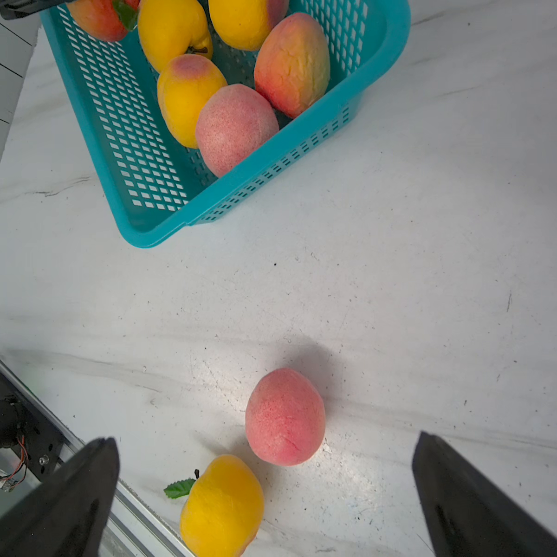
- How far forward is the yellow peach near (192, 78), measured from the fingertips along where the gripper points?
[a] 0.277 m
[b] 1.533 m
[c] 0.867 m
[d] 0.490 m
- [a]
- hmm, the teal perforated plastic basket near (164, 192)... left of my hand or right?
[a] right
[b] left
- [b]
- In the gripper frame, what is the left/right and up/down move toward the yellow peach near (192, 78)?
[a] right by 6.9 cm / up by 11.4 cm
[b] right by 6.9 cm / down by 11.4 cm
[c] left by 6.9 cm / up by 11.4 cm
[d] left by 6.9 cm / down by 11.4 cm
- [c]
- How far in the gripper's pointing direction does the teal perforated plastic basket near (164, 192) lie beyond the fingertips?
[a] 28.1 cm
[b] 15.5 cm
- [a]
